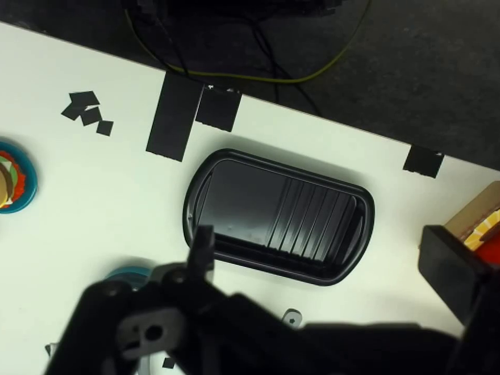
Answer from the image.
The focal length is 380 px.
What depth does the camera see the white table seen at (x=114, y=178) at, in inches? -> 20.4
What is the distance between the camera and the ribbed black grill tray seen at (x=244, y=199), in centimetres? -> 53.1
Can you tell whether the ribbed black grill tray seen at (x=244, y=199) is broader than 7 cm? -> yep
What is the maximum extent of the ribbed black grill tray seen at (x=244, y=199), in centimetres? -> 25.7
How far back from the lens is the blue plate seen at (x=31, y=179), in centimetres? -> 50.3
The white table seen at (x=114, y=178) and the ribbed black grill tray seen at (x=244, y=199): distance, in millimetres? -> 179
